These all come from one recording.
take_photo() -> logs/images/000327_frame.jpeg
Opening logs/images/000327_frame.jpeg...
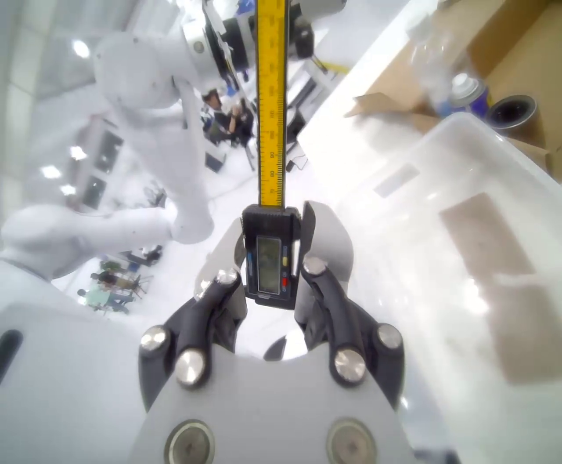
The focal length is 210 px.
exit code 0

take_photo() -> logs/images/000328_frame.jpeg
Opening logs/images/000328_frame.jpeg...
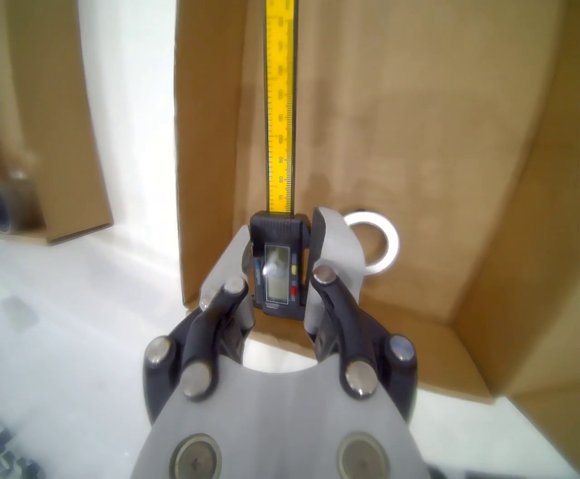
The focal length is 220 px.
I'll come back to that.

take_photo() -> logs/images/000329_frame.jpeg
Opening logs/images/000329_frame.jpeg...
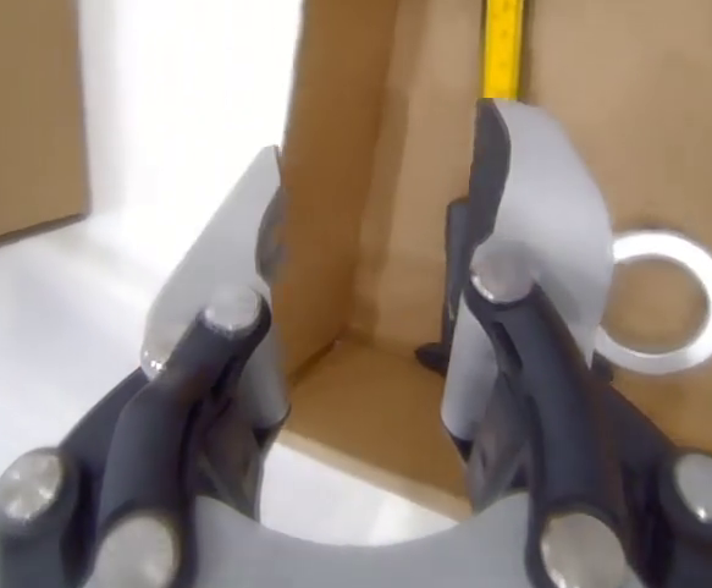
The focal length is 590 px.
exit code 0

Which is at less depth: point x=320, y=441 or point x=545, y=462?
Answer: Going with point x=545, y=462.
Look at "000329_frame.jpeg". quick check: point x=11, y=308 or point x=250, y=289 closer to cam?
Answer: Point x=250, y=289 is nearer the lens.
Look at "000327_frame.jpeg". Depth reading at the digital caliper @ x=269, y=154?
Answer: Somewhere near 11.2 cm.
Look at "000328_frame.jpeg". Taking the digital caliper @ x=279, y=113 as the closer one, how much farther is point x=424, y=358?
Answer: Just about 3.6 cm.
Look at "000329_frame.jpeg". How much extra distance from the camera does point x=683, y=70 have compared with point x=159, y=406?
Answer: Roughly 9.8 cm.
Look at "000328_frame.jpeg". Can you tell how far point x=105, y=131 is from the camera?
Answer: About 20.6 cm.
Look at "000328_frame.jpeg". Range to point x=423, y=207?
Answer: 15.4 cm, roughly.
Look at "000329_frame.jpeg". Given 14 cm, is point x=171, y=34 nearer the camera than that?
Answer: no
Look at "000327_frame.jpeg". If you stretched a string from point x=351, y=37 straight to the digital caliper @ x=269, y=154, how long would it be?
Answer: It comes to 396.8 cm.
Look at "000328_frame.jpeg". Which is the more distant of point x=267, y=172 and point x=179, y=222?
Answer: Looks like point x=179, y=222.
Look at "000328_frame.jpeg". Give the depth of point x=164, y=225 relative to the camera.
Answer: Depth: 22.1 cm.
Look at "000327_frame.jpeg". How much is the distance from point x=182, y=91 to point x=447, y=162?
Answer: The distance is about 39.0 cm.
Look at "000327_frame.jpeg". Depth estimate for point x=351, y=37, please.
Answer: Close to 286.9 cm.
